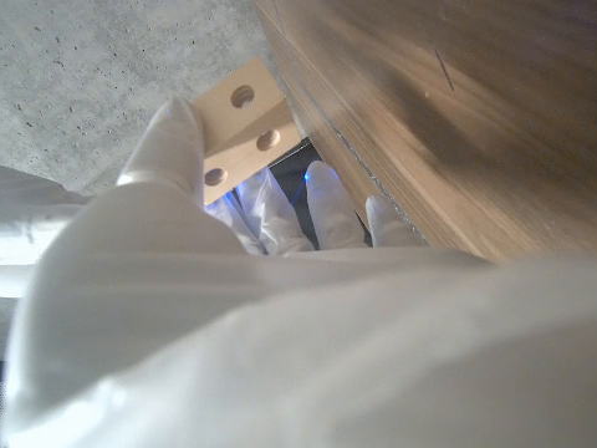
Can you tell how far the surface at (213, 137) is from the camera?

13.2 cm

am i right that the surface at (330, 26) is further from camera than the surface at (238, 56)
Return a boolean.

false

Range to the surface at (345, 30)?

24.1 cm

what depth is the surface at (275, 120) at

13.6 cm

